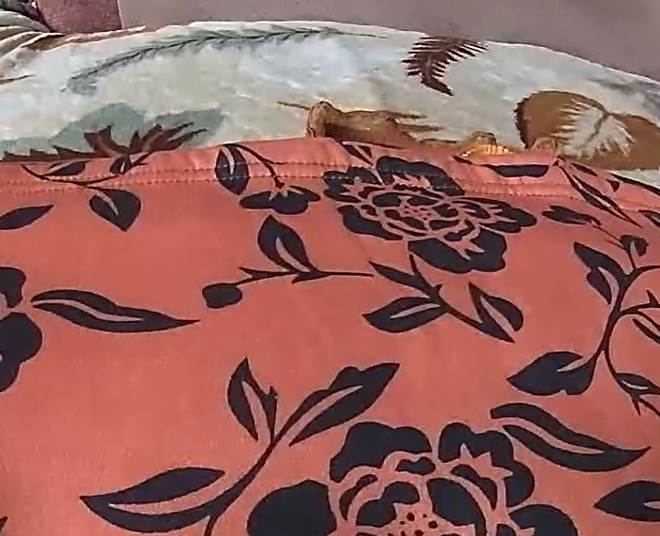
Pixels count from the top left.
Input: Give me the range from the camera to the orange floral garment at (293, 391). Answer in meters. Just the number.
Output: 0.143
Input: For my depth test, please say which of the point at (201, 98) and the point at (414, 61) is the farther object.
Output: point at (414, 61)
Input: Quick one: depth of the point at (48, 256) in meters? Just the number.
Output: 0.178
Input: The point at (570, 107) and the point at (330, 468): which of them is farther from the lens?
Output: point at (570, 107)
Input: At what distance from the camera does the point at (443, 511) appear in meters? Just the number.
Output: 0.122
Input: What's the z-distance of the point at (239, 405) from the camera in meters? Just the number.
Output: 0.139
